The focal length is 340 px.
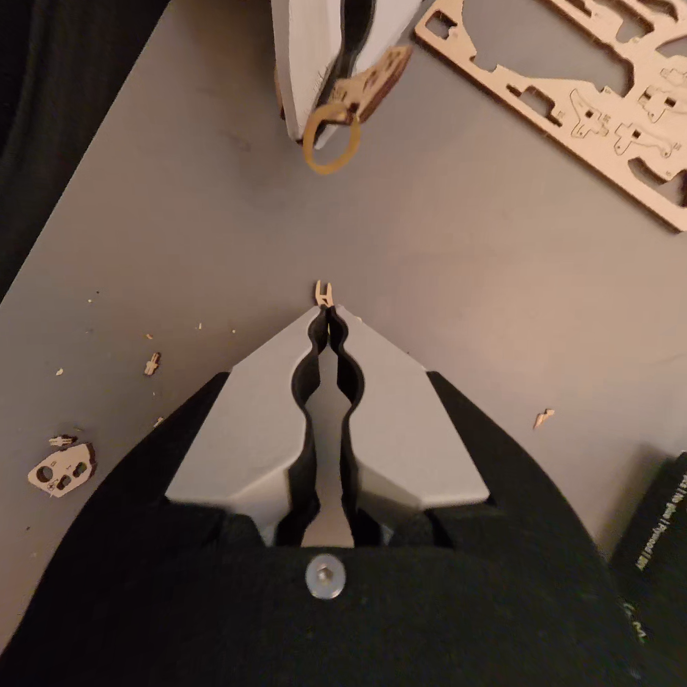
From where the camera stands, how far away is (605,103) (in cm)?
17.1

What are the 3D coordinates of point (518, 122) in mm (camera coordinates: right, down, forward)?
(87, -112, 174)

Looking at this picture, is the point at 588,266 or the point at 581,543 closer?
the point at 581,543

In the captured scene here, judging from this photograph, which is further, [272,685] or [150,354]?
[150,354]

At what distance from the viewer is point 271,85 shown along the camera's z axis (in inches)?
6.75

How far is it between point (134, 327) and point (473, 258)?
17.4 cm

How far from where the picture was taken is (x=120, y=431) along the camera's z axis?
0.547 ft

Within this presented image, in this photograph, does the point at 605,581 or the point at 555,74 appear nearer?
the point at 605,581

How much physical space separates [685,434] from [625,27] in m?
0.204

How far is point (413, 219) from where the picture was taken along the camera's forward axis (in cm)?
17.2

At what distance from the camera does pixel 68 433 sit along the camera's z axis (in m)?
0.166

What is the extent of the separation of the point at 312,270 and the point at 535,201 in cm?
11.6

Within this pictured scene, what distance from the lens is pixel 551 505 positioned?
0.214ft

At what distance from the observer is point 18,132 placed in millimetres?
165

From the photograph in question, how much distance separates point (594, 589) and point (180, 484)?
7.1 cm

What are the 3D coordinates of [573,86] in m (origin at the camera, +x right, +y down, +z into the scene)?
(0.112, -0.127, 0.171)

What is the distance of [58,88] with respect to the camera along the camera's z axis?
0.167 metres

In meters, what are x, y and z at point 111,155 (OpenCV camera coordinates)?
(-0.120, -0.098, 0.169)

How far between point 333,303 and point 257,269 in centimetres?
4.2

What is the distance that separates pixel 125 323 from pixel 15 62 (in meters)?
0.139

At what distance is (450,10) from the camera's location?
6.69 inches
